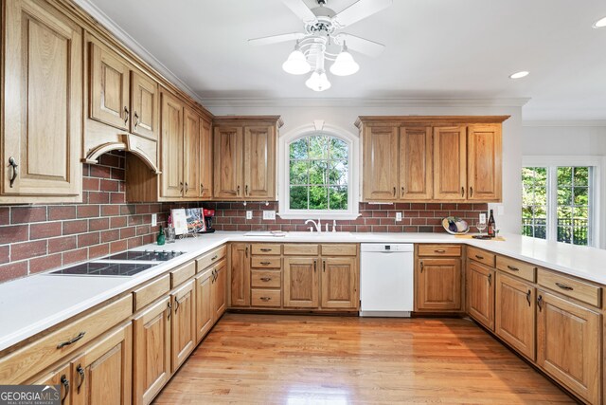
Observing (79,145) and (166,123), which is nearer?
(79,145)

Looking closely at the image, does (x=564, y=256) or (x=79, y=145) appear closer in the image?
(x=79, y=145)

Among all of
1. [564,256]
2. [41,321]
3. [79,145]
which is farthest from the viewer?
[564,256]

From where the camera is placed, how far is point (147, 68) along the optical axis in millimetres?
2203

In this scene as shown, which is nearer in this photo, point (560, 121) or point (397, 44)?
point (397, 44)

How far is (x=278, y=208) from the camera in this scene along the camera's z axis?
156 inches

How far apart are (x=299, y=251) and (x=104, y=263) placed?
1.87 metres

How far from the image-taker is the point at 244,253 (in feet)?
11.0

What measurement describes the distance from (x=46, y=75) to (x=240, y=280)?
251 cm

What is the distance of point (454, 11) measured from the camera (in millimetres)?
2084

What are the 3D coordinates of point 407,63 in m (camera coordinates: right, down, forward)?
(1.01, -1.35, 2.87)

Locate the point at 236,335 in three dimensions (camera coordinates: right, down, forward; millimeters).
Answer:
(-652, 1295, 2895)

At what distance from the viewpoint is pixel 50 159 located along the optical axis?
1424 mm

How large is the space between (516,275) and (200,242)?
111 inches

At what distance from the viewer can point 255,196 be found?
3.64 metres

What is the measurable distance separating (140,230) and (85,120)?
1360mm

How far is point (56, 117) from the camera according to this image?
1.45 m

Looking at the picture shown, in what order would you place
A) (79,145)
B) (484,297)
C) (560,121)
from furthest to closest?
(560,121) > (484,297) > (79,145)

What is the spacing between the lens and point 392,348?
2648mm

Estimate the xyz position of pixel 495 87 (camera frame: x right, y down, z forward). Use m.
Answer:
(2.27, -1.35, 3.49)

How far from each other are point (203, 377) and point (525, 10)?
3.52m

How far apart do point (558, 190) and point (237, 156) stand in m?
5.36

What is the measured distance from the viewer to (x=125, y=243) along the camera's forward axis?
2.53m
